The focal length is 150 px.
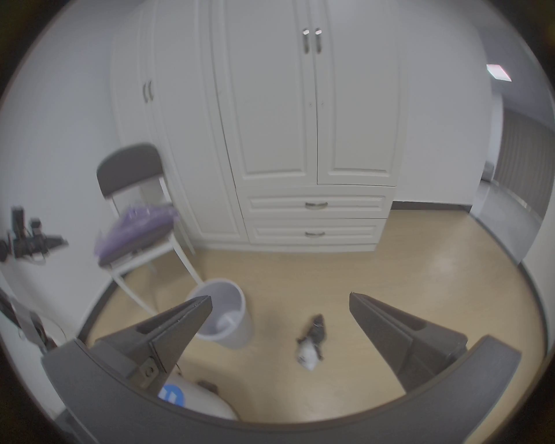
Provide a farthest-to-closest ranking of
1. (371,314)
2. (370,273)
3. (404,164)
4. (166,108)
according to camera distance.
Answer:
(404,164), (370,273), (166,108), (371,314)

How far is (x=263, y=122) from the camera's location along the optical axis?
540 mm

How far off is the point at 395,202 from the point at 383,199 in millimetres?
805

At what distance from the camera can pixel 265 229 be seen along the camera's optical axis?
0.858 m

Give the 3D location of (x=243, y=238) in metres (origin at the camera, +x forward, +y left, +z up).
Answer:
(0.925, 0.214, -0.101)

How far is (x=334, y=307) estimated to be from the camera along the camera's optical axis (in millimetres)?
617

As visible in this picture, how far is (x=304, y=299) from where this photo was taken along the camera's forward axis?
676 mm

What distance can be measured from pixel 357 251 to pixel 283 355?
71.4 cm

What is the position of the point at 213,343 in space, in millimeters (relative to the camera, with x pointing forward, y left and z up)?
(520, 281, -532)

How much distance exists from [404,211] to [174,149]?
1877mm

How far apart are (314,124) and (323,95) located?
0.117 metres

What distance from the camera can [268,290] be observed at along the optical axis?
74.0 centimetres

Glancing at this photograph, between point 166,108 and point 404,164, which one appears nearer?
point 166,108

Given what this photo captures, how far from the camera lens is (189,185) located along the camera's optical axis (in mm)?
753

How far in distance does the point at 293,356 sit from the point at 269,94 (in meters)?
1.021

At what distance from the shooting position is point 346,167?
0.597 metres

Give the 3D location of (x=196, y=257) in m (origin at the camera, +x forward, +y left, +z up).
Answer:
(0.981, 0.575, -0.251)

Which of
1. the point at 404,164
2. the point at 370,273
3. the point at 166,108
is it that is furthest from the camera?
the point at 404,164

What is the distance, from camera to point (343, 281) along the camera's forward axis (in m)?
0.724

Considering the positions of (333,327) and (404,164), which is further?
(404,164)

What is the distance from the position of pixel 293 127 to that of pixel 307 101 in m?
0.117

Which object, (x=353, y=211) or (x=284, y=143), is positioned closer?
(x=284, y=143)

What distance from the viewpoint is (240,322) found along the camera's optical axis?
0.404 m
